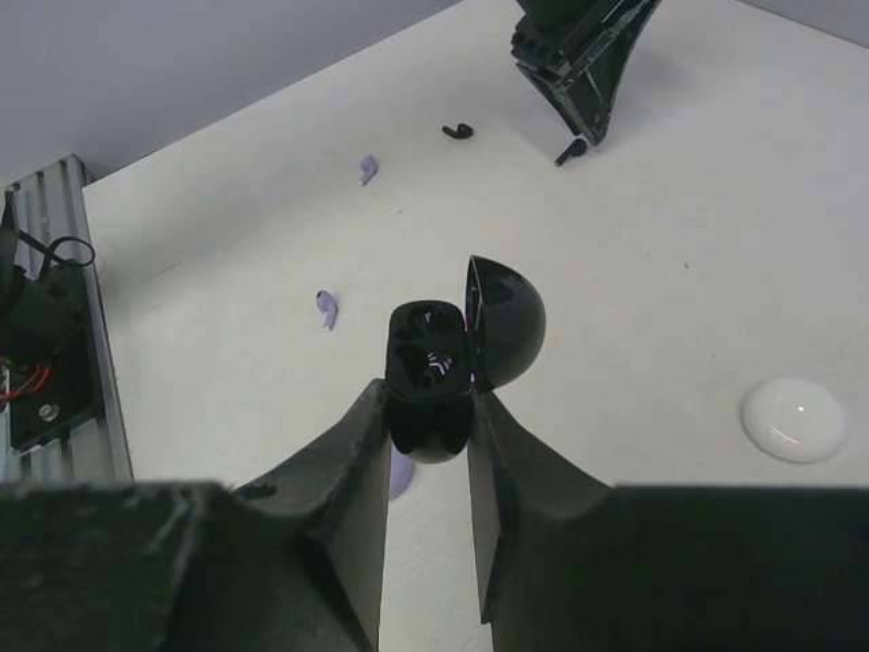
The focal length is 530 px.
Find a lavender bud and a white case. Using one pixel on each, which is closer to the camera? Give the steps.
Lavender bud: at (327, 309), depth ≈ 41.4 cm
White case: at (794, 414), depth ≈ 28.6 cm
Depths: 28.6 < 41.4
Answer: white case
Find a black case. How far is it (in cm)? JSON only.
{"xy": [437, 356], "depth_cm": 13.3}
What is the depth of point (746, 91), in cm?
46.5
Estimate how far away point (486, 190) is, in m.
0.460
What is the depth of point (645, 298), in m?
0.367
